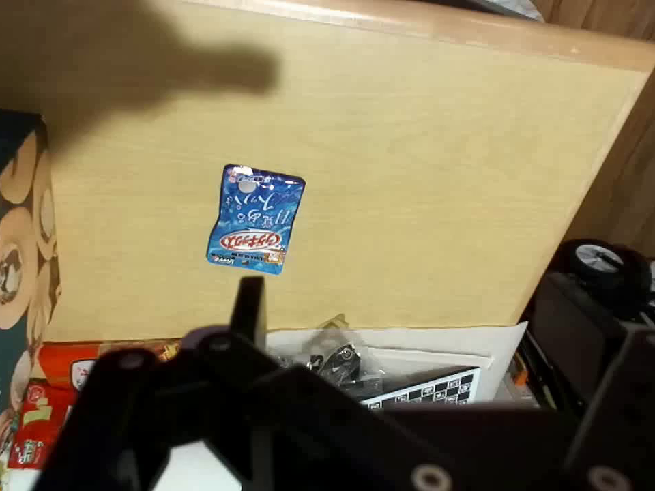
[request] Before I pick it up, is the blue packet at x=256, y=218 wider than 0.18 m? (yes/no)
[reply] no
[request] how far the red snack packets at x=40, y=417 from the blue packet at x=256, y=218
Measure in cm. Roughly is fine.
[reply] about 36 cm
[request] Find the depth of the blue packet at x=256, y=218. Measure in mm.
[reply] about 526 mm
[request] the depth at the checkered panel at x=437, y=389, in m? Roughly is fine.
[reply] about 0.73 m
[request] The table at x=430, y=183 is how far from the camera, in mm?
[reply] about 543 mm
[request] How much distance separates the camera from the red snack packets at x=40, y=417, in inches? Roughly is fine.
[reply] about 24 in
